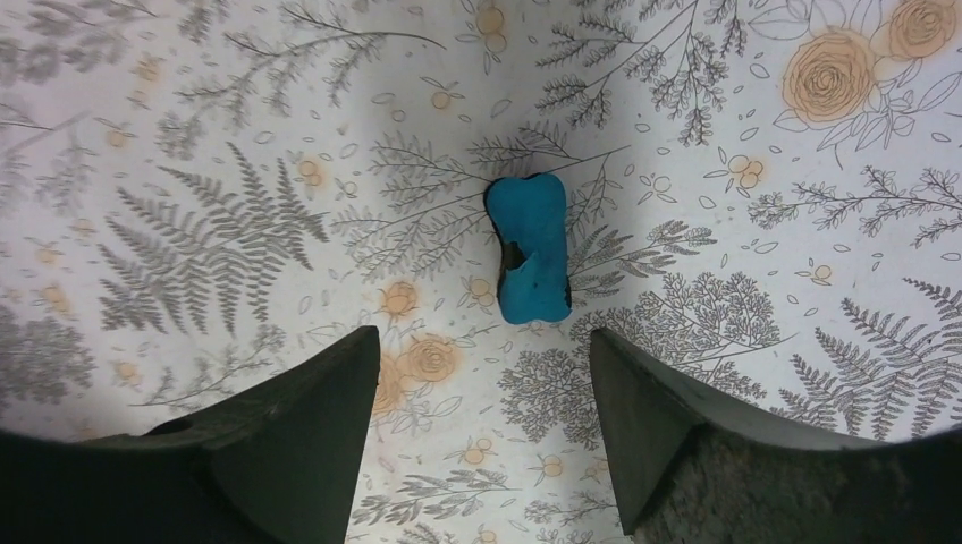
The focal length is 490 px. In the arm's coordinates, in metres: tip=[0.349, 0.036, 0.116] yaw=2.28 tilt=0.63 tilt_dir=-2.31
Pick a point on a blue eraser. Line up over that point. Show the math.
Blue eraser: pixel (525, 204)
Going straight down, the gripper lands at: (501, 265)
Offset right in the picture ≈ 0.011 m
Offset up in the picture ≈ 0.030 m
Picture right, in the arm's axes = (cos(yaw), sin(yaw)) = (cos(2.28), sin(2.28)) = (-0.651, 0.759)
Picture up, in the arm's axes = (-sin(yaw), cos(yaw)) = (-0.759, -0.651)
Move = offset right * picture right + offset up * picture up = 0.011 * (-0.651, 0.759) + 0.030 * (-0.759, -0.651) = (-0.030, -0.011) m
Goal = tip + move = (0.349, 0.036) + (-0.030, -0.011) = (0.319, 0.025) m
Length of the move = sqrt((-0.030)^2 + (-0.011)^2) = 0.032 m
Already lined up (within 0.02 m)? 0.032 >= 0.02, so no
